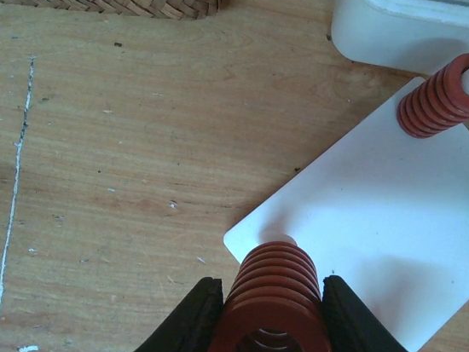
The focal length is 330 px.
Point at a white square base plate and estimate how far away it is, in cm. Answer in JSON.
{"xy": [384, 211], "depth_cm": 19.4}
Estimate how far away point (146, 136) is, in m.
0.203
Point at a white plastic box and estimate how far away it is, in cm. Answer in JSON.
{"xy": [396, 22], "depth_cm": 16.4}
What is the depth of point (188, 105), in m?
0.208
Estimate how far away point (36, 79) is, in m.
0.202
